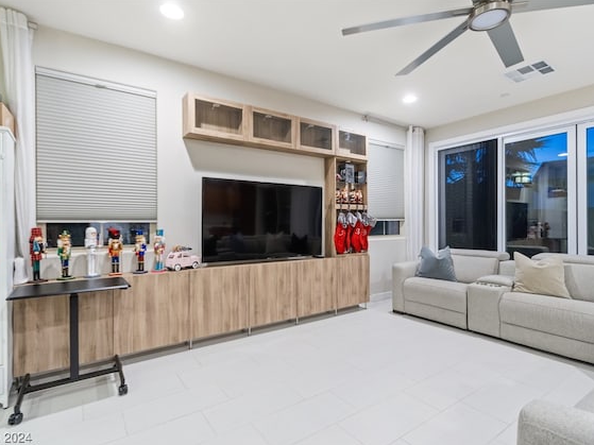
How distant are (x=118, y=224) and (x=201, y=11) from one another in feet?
6.52

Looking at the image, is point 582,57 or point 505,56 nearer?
point 505,56

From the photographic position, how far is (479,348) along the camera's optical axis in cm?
319

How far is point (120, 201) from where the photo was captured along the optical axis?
3.18 meters

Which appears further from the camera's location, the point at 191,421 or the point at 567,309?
the point at 567,309

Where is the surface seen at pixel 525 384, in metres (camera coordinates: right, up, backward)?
(1.74, -1.24, -2.47)

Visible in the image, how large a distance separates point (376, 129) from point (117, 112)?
3.61m

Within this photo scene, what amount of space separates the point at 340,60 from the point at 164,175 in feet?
6.93

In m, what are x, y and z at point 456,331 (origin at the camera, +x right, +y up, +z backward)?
(1.80, -1.23, -3.69)

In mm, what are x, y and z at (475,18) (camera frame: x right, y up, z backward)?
(1193, 1360, -2191)

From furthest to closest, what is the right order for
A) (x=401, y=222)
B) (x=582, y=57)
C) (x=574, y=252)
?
(x=401, y=222) → (x=574, y=252) → (x=582, y=57)

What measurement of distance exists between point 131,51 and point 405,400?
3810 mm

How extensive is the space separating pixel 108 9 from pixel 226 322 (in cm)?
287

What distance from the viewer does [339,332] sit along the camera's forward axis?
3689 millimetres

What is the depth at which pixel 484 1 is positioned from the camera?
210 centimetres

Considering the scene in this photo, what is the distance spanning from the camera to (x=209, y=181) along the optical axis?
3.47 m

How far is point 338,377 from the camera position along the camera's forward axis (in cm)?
264

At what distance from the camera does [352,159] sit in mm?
4599

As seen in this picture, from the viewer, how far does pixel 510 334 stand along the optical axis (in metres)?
3.27

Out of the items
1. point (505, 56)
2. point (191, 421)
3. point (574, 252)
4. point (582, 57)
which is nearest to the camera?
point (191, 421)

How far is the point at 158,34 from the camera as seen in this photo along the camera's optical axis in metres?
2.98

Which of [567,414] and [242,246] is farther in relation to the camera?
[242,246]

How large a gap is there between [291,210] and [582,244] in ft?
11.9
